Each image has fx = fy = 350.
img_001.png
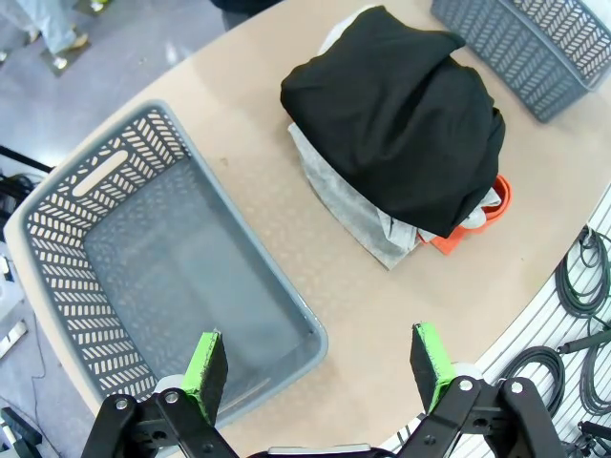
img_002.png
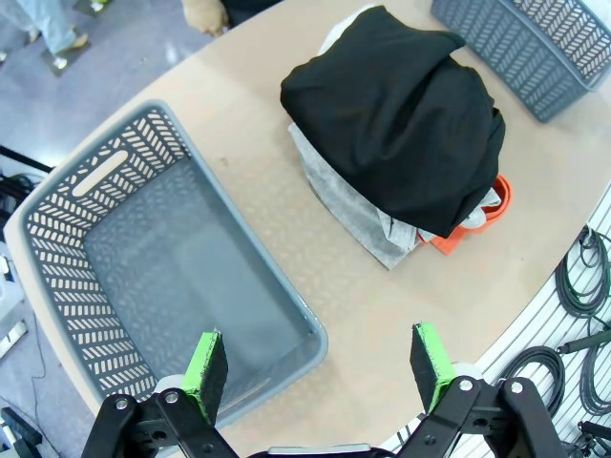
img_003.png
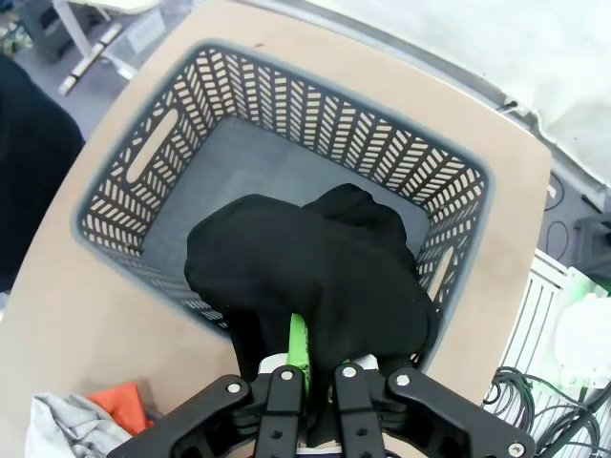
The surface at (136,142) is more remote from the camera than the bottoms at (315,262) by 134mm.
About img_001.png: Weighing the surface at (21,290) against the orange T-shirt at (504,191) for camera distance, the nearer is the orange T-shirt at (504,191).
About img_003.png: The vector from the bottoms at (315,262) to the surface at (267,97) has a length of 241mm.
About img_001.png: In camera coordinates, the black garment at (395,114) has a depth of 293mm.
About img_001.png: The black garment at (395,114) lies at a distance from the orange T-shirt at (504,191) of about 163mm.
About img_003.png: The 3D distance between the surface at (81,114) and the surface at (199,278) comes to 1677mm.
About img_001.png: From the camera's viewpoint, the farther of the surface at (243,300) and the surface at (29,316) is the surface at (29,316).
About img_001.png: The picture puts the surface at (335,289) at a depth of 404mm.
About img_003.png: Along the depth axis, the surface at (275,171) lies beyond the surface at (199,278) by 217mm.
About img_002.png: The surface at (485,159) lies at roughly 298mm from the camera.
